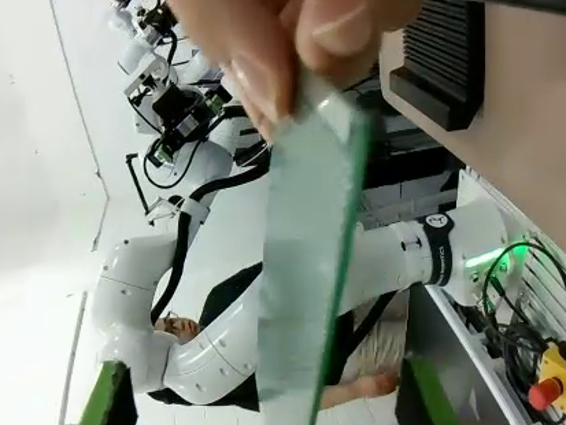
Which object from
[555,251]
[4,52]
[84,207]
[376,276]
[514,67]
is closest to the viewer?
[514,67]

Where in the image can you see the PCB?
(310,305)

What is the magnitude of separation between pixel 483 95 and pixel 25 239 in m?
4.67

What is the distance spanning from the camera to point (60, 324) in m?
3.32

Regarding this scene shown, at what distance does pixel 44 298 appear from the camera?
3.57 metres

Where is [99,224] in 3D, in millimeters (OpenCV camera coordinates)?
(-1729, 103, 4450)

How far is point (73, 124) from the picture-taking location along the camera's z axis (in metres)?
4.26

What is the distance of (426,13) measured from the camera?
1.892 ft

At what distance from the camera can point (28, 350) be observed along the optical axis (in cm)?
309.1

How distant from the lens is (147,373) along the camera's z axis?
76.5 cm

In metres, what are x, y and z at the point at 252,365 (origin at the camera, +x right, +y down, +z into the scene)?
(-0.046, 0.243, 0.763)

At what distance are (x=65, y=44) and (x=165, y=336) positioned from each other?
3.87 meters

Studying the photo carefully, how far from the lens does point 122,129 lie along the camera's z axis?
4.40 m

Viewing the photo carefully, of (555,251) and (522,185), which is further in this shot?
(555,251)

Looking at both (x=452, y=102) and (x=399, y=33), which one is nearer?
(x=452, y=102)

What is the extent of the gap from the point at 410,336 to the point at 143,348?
0.73 m

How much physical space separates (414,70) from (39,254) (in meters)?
4.21

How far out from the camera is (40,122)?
416.2 cm
